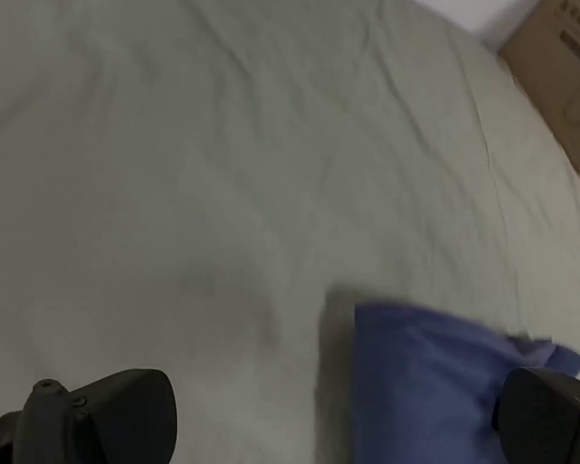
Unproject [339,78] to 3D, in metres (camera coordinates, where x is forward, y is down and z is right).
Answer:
(0.354, -0.175, 0.052)

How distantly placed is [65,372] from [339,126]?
0.289m

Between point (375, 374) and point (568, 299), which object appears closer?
point (375, 374)

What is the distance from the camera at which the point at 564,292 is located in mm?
315

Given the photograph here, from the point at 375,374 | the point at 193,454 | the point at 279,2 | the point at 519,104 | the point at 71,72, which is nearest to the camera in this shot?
the point at 193,454

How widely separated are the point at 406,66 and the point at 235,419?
493 millimetres

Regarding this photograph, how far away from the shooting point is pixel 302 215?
0.789 feet

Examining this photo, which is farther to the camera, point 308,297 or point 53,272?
point 308,297

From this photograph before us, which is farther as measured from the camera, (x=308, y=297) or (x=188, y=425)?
(x=308, y=297)

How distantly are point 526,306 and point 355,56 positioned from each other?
369mm

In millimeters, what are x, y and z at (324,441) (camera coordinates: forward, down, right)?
(165, 117, 16)

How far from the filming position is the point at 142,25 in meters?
0.293

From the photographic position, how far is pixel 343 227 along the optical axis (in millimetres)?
247

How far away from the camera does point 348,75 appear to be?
1.198ft

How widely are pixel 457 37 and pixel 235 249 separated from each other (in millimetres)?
877

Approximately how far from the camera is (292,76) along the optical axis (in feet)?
1.067

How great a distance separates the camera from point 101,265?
0.174m

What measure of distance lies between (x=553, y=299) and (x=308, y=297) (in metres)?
0.302

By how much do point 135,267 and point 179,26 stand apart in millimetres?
273

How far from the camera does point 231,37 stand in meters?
0.328

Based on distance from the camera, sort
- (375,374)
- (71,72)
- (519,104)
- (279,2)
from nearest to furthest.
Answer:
(375,374)
(71,72)
(279,2)
(519,104)

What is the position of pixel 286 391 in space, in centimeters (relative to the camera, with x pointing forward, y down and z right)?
(17.3, 8.8, -0.4)

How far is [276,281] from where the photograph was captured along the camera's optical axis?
20.7cm
